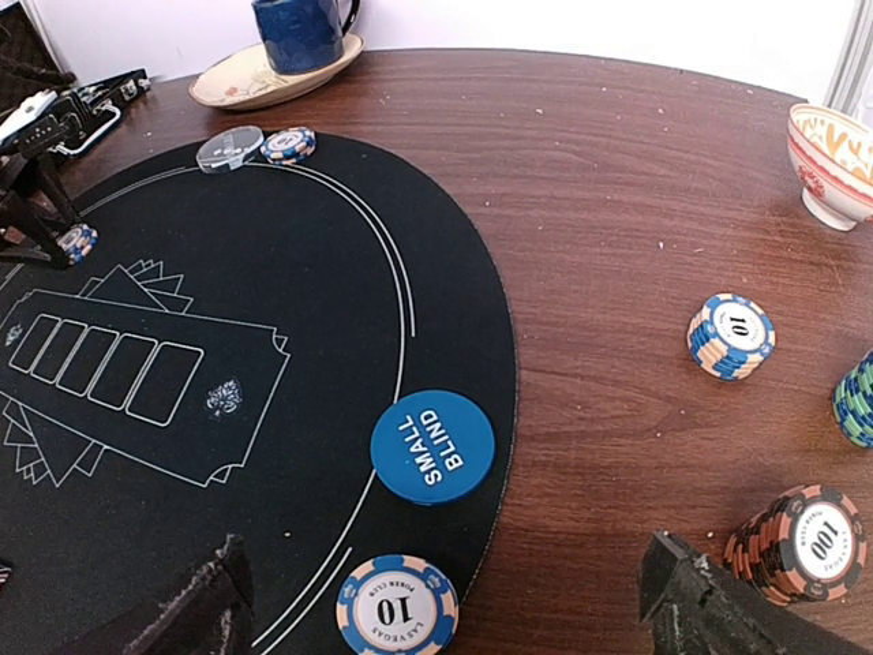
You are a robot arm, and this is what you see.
Prompt: What's the distance from my viewpoint to the chip at (x=398, y=601)?
Response: ~134 millimetres

Prompt: check: width of the blue disc at (x=431, y=446) < 20 millimetres?
Response: no

Prompt: How far off is the blue disc at (x=431, y=446) from whoever took this picture?
Response: ~176 millimetres

Prompt: Looking at this photo, what's the depth of the red-patterned bowl?
Response: ~258 millimetres

